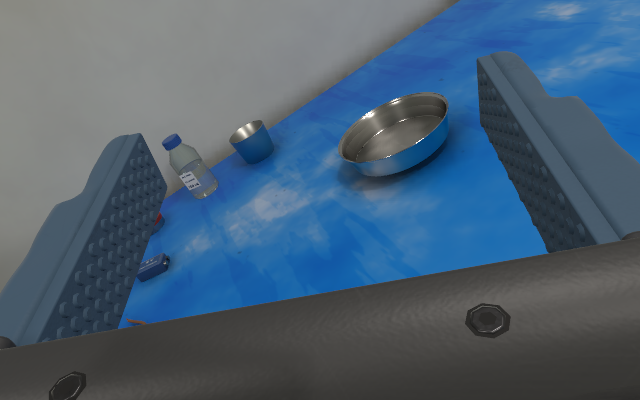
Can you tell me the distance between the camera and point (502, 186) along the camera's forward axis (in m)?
0.546

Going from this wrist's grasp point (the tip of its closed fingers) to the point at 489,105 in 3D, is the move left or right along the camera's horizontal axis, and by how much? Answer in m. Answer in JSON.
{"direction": "right", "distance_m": 0.045}

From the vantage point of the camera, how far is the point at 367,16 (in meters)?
1.042

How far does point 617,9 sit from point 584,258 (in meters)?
0.804

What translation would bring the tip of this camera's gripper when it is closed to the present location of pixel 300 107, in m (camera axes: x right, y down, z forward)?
(-0.036, -0.161, 0.901)

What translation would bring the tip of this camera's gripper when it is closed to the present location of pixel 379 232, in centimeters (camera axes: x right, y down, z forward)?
(6.7, 5.6, 43.3)

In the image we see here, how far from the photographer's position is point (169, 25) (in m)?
0.918

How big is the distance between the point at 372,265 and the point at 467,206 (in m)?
0.114

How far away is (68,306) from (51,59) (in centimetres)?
89.6

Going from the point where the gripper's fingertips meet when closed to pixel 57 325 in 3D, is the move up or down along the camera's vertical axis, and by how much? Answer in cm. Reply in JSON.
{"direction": "down", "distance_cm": 4.4}

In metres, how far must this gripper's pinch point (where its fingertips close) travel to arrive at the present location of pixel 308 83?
0.915

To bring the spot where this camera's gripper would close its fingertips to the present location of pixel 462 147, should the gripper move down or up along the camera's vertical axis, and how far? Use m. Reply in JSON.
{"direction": "up", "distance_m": 0.042}

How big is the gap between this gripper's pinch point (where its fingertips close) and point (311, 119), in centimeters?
80.4

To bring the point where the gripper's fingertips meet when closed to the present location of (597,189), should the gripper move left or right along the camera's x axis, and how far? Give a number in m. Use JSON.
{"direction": "right", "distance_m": 0.049}

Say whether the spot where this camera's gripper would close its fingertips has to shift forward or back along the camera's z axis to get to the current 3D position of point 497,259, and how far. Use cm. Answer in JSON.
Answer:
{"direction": "forward", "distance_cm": 31.8}

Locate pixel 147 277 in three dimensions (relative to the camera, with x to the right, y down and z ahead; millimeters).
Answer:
(-243, 109, 756)

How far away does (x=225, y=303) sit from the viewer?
619 millimetres

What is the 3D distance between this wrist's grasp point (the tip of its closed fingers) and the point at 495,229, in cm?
39.0

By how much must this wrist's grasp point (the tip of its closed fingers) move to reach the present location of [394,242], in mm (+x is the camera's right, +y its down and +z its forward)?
(80, 65, 407)

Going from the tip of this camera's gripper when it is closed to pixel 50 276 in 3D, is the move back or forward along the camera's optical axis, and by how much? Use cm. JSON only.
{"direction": "back", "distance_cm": 4.6}
